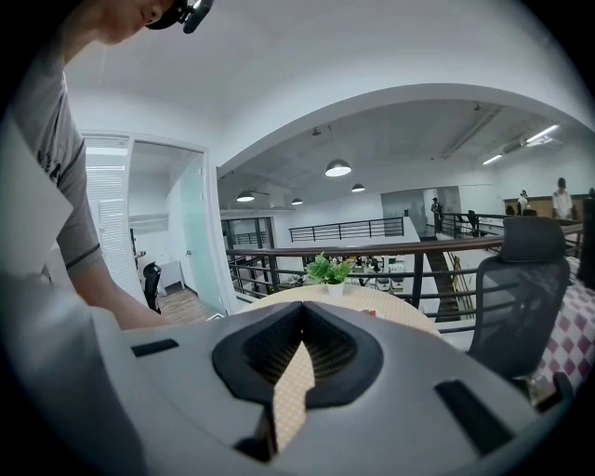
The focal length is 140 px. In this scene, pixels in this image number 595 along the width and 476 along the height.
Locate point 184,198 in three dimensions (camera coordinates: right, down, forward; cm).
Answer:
(-194.9, -62.1, 192.3)

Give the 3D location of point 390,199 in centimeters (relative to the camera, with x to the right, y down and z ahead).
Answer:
(402.7, -162.1, 559.7)

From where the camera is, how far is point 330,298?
0.81 meters

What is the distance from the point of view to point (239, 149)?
4.826 ft

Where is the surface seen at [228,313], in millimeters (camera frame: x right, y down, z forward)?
(-1000, 1076, 1664)

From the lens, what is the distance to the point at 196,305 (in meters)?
2.20

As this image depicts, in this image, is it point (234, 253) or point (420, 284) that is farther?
point (234, 253)

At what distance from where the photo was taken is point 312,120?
108.1cm

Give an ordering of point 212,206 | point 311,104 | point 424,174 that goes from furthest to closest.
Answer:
point 424,174 → point 212,206 → point 311,104

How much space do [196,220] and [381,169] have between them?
21.272 feet

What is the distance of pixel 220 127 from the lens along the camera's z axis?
1.66m

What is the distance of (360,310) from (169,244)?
180.59 inches

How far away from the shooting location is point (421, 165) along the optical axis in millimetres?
4271

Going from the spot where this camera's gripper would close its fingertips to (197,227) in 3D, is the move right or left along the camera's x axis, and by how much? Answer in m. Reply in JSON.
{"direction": "left", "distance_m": 1.460}

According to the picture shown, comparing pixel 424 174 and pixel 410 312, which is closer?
pixel 410 312

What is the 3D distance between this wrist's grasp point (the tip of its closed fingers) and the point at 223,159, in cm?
215.7

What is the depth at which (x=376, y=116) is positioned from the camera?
2.45 m

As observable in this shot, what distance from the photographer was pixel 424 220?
5.00 m

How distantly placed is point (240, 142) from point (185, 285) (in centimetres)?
364.2

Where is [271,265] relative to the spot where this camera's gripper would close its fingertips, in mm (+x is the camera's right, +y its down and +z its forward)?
(-315, 279, 1416)

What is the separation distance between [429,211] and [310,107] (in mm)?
6720

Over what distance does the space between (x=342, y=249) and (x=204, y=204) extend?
169.2 centimetres

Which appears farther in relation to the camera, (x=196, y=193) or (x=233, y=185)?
(x=233, y=185)

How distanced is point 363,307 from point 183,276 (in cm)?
409.7

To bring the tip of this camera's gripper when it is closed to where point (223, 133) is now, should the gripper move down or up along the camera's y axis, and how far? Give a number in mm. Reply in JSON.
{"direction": "up", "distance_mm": 1557}

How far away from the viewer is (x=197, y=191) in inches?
64.53

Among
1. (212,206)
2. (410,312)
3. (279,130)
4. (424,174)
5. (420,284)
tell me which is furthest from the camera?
(424,174)
